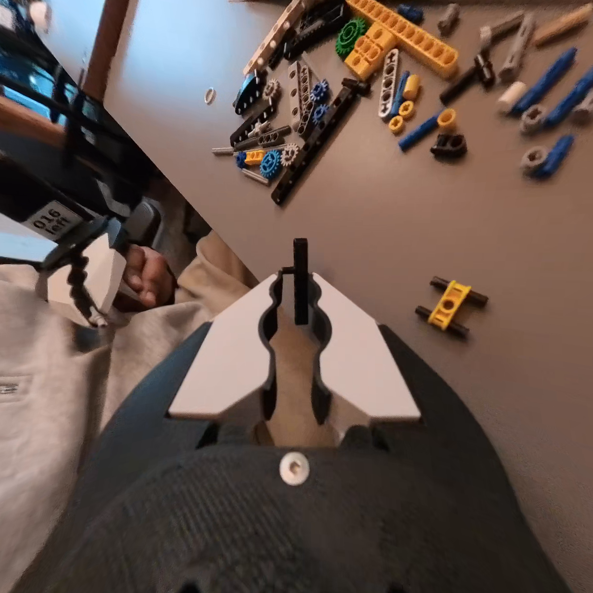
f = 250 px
Which object, point column 205, row 352 or point column 408, row 1, has more distance to the camera?
point column 408, row 1
please estimate depth for point column 325, row 401
Report lengths in millimetres.
73
I'm checking: point column 246, row 167 further than 400 millimetres from the camera?
Nope
How far away from the viewer does point column 432, row 322 sit? Report lengths in millimetres.
120
What's the range from the camera to point column 301, row 216? Report lengths in millimetres.
183
Can you tell how far point column 578, row 175 is from the camera? Report lengths in millimetres.
98
I want to know how far point column 578, row 175 is from point column 325, row 401. Report lengths in millimetres.
132
